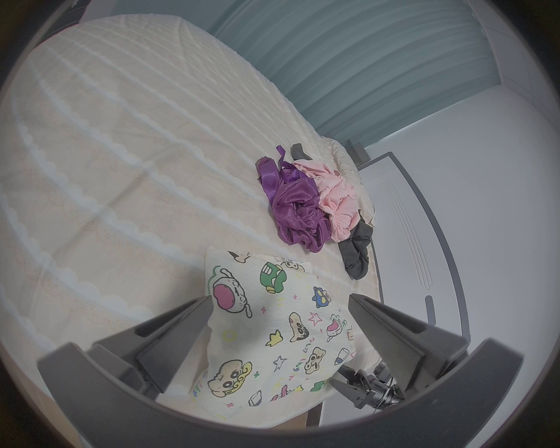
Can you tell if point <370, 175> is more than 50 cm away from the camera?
Yes
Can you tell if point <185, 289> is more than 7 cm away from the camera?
Yes
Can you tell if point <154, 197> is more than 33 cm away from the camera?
No
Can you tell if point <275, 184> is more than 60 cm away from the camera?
No
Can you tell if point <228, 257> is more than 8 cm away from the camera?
Yes
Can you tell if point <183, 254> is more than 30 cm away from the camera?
No
